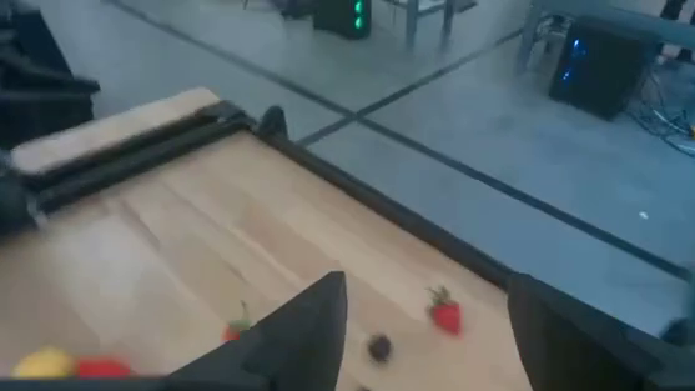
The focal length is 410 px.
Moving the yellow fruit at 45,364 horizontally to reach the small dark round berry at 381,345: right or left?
Right.
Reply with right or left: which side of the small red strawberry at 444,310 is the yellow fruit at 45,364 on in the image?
Left.
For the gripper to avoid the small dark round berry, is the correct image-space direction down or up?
Up.
